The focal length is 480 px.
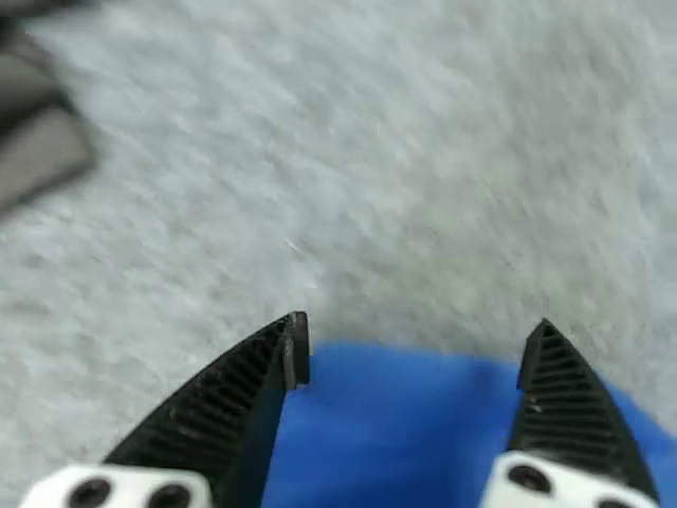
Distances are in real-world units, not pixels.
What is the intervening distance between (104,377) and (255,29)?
0.111 metres

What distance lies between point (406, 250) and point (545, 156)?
0.050 meters

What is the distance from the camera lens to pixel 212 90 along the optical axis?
0.129 metres

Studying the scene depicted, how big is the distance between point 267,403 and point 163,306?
5.9 centimetres

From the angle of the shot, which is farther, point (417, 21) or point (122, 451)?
point (417, 21)

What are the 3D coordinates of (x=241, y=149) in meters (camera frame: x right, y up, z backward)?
(-0.023, 0.027, -0.133)

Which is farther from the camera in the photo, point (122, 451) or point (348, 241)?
point (348, 241)

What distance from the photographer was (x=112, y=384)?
149 mm

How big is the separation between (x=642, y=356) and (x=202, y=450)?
160mm

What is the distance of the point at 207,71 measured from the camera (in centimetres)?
12.8

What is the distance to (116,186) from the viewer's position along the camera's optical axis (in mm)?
131

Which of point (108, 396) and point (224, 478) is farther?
point (108, 396)

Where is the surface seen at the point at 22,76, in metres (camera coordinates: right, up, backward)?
(-0.076, 0.043, -0.120)

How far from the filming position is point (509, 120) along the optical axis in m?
0.143

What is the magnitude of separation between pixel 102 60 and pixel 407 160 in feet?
0.282

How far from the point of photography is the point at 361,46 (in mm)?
132

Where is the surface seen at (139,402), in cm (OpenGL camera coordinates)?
(-5.8, -4.9, -15.1)

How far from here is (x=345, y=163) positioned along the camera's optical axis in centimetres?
13.9

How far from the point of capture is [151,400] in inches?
5.95

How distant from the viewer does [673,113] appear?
0.150 meters

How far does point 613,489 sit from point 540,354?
0.039m
